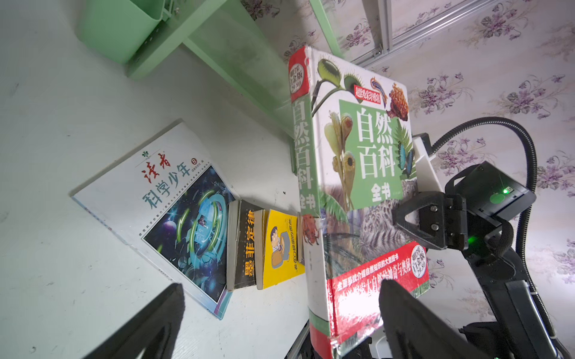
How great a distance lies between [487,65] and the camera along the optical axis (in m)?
0.630

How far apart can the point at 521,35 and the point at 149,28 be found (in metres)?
0.955

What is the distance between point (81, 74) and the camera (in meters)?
0.252

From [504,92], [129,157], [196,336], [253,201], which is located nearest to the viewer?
[129,157]

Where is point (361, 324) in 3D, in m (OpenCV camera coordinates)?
(0.072, 0.127, 0.185)

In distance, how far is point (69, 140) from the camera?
22.7cm

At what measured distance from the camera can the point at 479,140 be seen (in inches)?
25.46

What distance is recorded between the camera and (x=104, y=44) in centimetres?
25.8

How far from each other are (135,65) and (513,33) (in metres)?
0.978

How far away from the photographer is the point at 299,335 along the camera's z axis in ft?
1.685

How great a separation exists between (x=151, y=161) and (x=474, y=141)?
2.922 feet

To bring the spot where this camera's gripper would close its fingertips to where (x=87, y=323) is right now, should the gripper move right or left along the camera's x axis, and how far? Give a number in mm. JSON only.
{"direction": "left", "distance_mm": 197}

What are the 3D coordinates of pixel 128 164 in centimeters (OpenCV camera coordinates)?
(-20.4, -1.6, 26.7)

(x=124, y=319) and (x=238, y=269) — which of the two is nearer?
(x=124, y=319)

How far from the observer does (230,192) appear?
410 millimetres

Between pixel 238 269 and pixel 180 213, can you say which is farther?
pixel 238 269

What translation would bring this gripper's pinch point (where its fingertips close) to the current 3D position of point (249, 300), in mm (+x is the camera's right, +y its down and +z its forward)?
(-66, 175, 302)

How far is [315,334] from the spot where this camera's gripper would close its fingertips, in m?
0.113

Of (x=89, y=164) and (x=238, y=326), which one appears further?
(x=238, y=326)

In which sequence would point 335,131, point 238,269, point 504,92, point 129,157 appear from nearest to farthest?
point 335,131, point 129,157, point 238,269, point 504,92

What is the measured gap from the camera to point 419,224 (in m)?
0.261

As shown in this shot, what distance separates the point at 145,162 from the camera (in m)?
0.285

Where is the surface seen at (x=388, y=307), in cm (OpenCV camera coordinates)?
(4.6, 5.3, 8.8)

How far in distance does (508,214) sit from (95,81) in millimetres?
578

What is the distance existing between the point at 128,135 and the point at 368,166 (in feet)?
1.029

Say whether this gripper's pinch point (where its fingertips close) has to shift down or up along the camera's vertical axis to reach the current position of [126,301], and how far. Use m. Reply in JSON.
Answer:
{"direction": "down", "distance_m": 0.084}

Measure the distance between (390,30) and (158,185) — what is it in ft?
2.438
